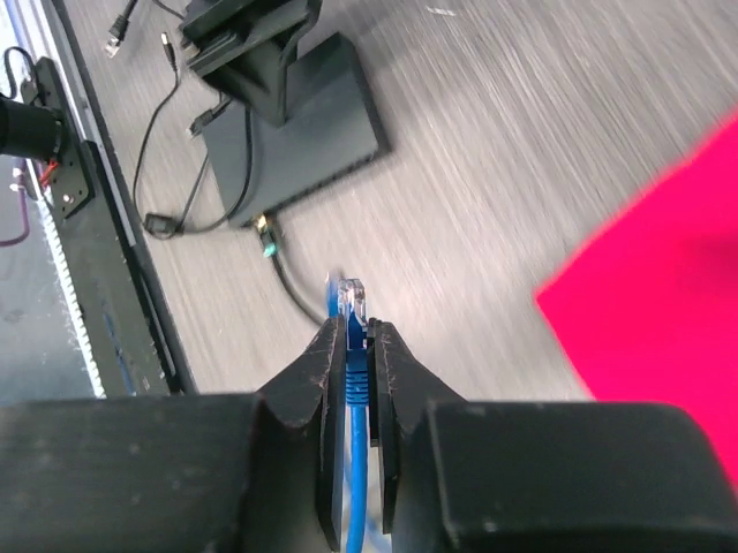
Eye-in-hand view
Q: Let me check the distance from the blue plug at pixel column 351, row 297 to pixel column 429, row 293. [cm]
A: 21.2 centimeters.
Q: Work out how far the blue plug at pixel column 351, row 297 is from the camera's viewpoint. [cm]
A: 13.2 centimeters.
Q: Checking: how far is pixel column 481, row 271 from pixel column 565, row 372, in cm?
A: 8.7 centimeters.
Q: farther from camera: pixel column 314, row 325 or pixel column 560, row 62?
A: Pixel column 314, row 325.
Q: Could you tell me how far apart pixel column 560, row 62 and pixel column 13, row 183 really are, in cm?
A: 67.6 centimeters.
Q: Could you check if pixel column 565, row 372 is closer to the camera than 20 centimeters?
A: No.
